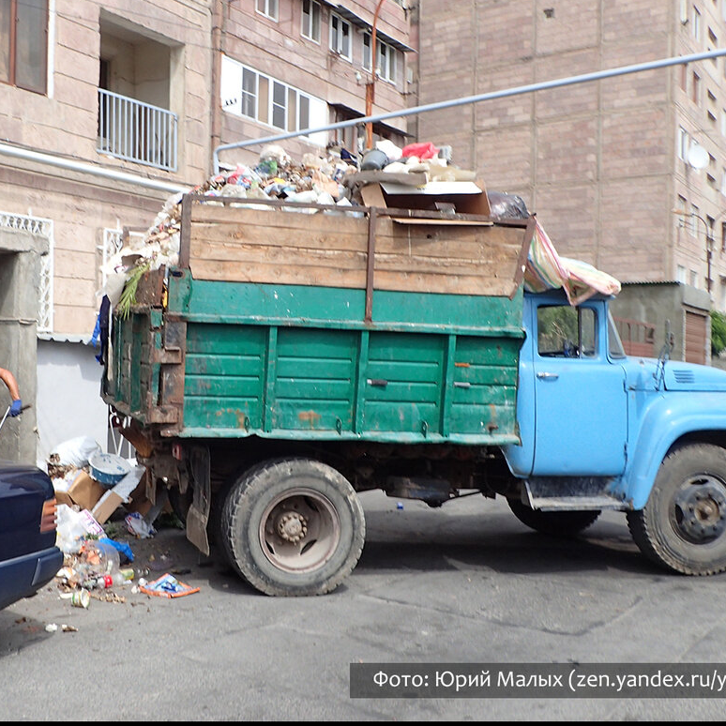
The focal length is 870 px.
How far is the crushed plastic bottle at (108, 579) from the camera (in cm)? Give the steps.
Edges: (82, 584), (134, 576)
Physical span ≈ 37.8 cm
Apparent span = √((134 − 82)² + (584 − 576)²) = 53 px
Distance = focal length × physical span ÷ apparent span = 870 × 37.8 ÷ 53 = 620.5 cm
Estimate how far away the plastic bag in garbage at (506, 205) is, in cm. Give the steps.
Edges: (489, 206), (527, 206)
Physical span ≈ 29.5 cm
Apparent span = 527 − 489 = 38 px
Distance = focal length × physical span ÷ apparent span = 870 × 29.5 ÷ 38 = 675.4 cm
